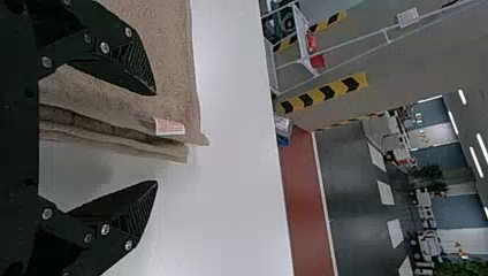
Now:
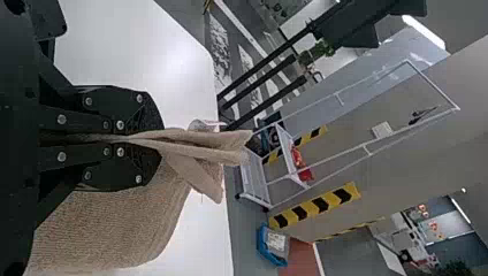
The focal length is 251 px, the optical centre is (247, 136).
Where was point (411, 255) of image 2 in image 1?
[395, 156]
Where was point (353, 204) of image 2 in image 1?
[360, 93]
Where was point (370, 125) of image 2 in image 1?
[395, 12]
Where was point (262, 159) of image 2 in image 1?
[274, 46]
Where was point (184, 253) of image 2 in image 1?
[233, 48]
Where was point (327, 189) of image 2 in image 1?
[336, 77]
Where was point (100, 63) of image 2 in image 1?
out of view
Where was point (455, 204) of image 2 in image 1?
[450, 116]
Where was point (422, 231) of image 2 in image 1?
[411, 138]
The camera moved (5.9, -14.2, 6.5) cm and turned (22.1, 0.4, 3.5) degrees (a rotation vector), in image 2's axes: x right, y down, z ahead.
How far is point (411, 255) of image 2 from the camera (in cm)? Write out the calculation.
Same point in image 1: (395, 156)
Lens distortion: small
With the camera's turn undone = (395, 156) rotated by (-22.1, -0.4, -3.5) degrees = (412, 251)
Shift in y = 251 - 255 = -4 px, too small to triangulate
Depth by eye: about 717.9 cm
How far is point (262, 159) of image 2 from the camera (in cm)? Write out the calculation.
Same point in image 1: (274, 46)
Lens distortion: small
With the camera's turn undone = (274, 46) rotated by (-22.1, -0.4, -3.5) degrees = (268, 145)
Shift in y = 145 - 159 = -14 px
Pixels from centre = 145 - 136 = 9 px
Depth = (focal length * move down - pixels from centre * move ahead) / shift = (251 * (-14.2) - 9 * 6.5) / (-14) = (-3564.2 - 58.5) / (-14) = -3622.7 / (-14) = 258.8 cm
